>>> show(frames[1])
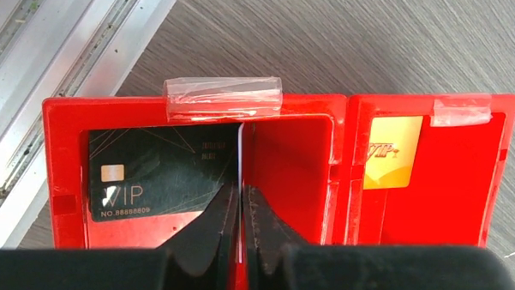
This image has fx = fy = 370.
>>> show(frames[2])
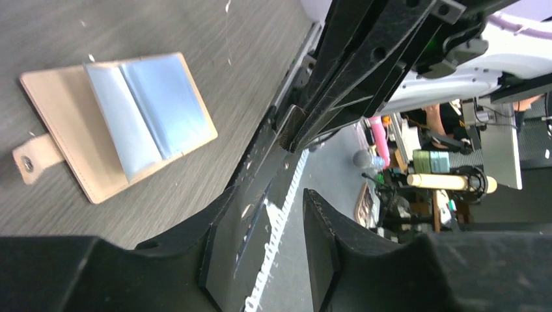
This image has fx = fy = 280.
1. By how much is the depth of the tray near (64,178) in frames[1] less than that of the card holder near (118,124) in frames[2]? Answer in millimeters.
105
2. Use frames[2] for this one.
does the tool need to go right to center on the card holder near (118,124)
nope
